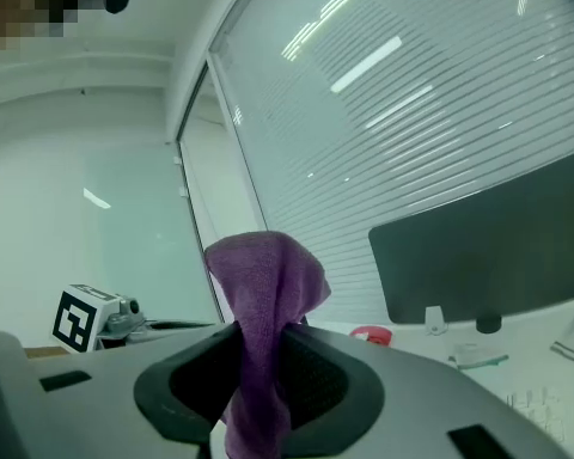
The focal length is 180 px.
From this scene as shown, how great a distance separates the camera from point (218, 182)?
1.47m

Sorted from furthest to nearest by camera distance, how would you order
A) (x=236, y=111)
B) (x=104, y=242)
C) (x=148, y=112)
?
(x=148, y=112) → (x=104, y=242) → (x=236, y=111)

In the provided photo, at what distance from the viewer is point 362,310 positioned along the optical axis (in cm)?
49.9

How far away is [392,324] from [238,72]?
1.16 m

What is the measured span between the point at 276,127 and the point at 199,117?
1.15m

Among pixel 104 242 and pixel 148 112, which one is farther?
pixel 148 112

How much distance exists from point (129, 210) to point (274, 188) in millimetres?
1292

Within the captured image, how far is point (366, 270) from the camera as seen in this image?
19.03 inches

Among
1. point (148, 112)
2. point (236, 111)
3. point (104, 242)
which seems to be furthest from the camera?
point (148, 112)

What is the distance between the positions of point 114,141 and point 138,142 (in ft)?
0.86

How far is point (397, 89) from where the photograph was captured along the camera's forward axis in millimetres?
342

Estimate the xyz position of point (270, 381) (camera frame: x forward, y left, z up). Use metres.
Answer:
(0.091, 0.007, -0.093)

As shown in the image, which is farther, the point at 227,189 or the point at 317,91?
the point at 227,189

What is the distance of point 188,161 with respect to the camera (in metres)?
1.51

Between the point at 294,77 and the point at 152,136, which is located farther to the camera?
the point at 152,136

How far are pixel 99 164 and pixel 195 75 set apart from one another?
1.15 meters

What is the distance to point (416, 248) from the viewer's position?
1.106 feet

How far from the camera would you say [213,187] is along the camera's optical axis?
1496 millimetres

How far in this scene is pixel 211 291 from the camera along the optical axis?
1.29 metres

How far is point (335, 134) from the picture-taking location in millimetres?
478

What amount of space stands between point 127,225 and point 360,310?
160.2cm

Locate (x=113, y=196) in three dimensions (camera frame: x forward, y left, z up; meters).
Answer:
(1.067, 1.414, 0.283)

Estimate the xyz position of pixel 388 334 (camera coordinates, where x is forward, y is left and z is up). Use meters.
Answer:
(0.347, -0.228, -0.225)
